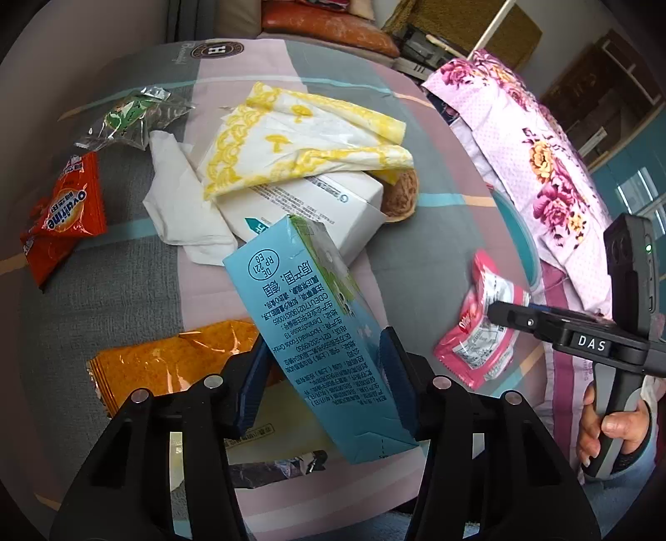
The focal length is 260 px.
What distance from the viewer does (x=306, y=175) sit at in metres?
0.134

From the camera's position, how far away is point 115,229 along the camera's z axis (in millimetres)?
135

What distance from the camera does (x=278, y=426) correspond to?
0.351ft

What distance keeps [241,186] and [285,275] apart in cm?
7.6

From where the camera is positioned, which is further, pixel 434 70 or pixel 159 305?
pixel 434 70

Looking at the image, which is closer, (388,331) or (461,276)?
(388,331)

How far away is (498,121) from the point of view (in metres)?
0.484

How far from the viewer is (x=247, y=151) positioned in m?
0.135

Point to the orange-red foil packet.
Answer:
[65, 217]

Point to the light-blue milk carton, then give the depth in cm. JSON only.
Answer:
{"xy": [316, 333], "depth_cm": 9.0}

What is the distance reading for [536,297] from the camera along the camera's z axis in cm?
45.5

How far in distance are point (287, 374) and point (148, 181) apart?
0.177m

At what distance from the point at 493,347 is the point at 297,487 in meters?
0.174

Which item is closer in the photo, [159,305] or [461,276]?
[159,305]

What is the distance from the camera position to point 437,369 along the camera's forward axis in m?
0.175

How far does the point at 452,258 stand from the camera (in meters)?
0.221

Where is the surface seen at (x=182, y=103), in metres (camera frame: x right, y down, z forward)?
(-0.142, -0.167, 0.184)

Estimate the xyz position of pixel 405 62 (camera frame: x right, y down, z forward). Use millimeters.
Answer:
(466, -1222, 1069)

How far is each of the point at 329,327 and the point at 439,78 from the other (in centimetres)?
95.1
